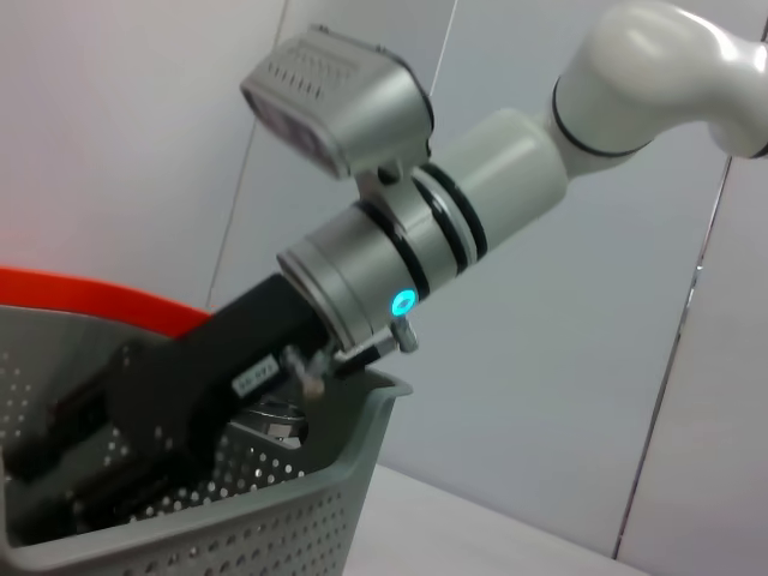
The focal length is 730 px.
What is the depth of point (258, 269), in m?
0.738
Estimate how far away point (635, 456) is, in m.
0.893
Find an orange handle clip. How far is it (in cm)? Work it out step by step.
Position in the image: (97, 299)
Edge pixels: (99, 315), (106, 283)
Size in pixels = √((106 - 99)² + (315 - 283)²) = 33 px
Actual size ≈ 2.3 cm
Depth = focal length · actual size / size in pixels = 730 · 2.3 / 33 = 50.9 cm
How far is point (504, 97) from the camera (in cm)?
99.7
